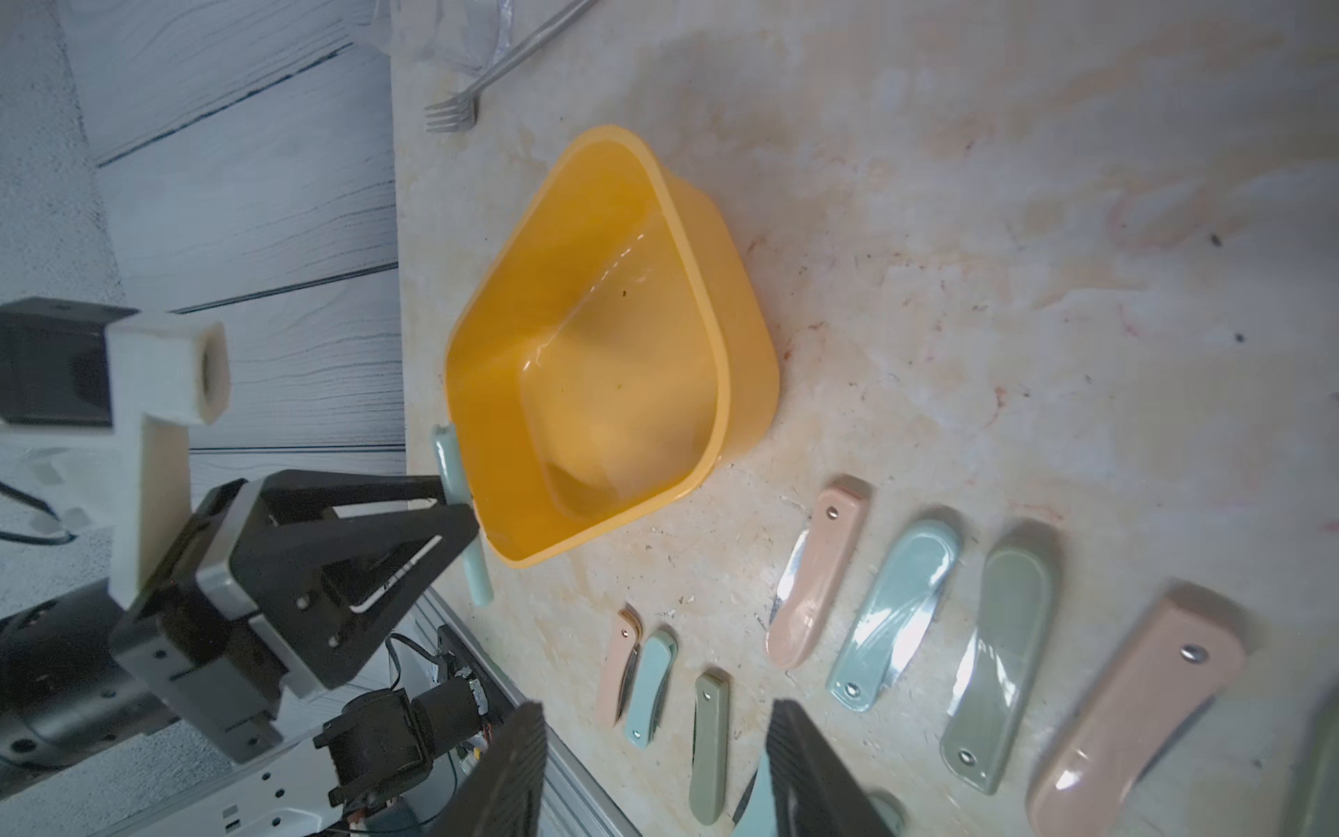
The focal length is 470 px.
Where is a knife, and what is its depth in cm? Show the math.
Location: (820, 556)
Opposite edges: (777, 664), (846, 489)
Span in pixels = √((846 − 777)² + (664 − 489)²) = 188 px
Actual span ≈ 9.7 cm
Depth = focal length × actual span / span in pixels = 470 × 9.7 / 188 = 24.2 cm
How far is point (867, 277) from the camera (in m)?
0.203
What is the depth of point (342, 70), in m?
0.521
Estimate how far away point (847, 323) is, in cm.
21.1
